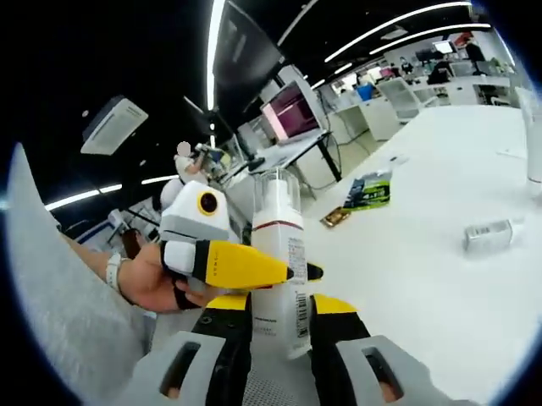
Between the green packet at (366,190) and pixel (251,81), the greater distance from the camera belongs to pixel (251,81).
The distance between the camera and pixel (428,137) comes out to four hundred ten millimetres.
Looking through the camera, the white table at (423,279) is about one hundred sixty-two millimetres away.
The z-distance from the camera to the white pump bottle at (278,254) is ninety-four millimetres.
Depth-wise, of pixel (409,97) and pixel (185,240), the nearer is pixel (185,240).
The estimated depth of pixel (368,104) from the camera is two thousand eighty millimetres.
